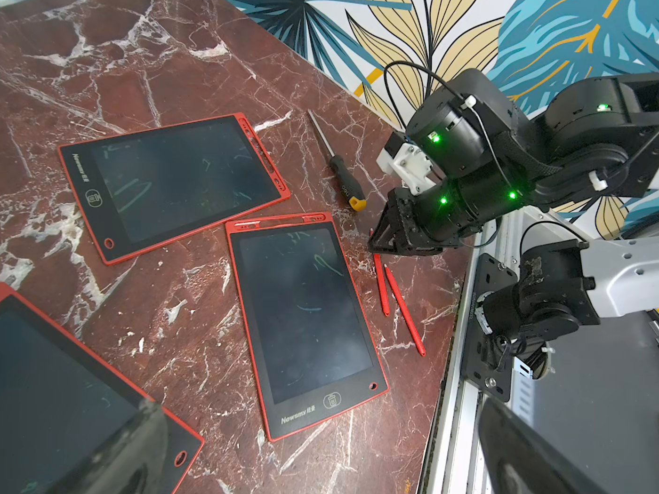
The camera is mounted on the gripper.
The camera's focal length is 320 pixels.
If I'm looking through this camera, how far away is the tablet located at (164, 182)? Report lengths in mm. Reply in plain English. Seen from the camera, the tablet located at (164, 182) lies at a depth of 372 millimeters.
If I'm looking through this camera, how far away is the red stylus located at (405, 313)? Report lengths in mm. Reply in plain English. Seen from the camera, the red stylus located at (405, 313) lies at a depth of 415 millimeters.
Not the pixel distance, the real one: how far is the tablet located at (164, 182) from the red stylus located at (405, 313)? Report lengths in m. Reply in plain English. The direct distance between the tablet located at (164, 182) and the red stylus located at (405, 313) works out to 0.336 meters.
